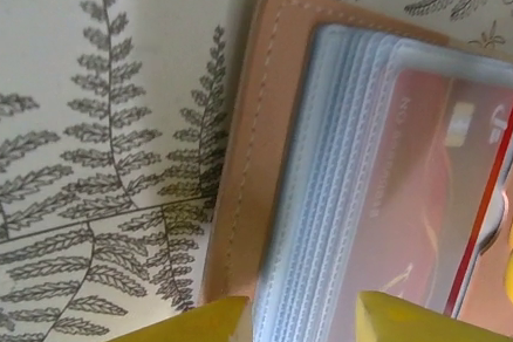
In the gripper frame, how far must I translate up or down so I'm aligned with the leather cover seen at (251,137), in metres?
0.036m up
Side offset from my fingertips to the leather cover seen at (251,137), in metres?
0.010m left
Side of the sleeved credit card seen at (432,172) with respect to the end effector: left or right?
right
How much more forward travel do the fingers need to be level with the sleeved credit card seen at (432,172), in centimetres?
about 2.8cm
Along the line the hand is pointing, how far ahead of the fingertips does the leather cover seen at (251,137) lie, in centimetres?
about 1.0cm
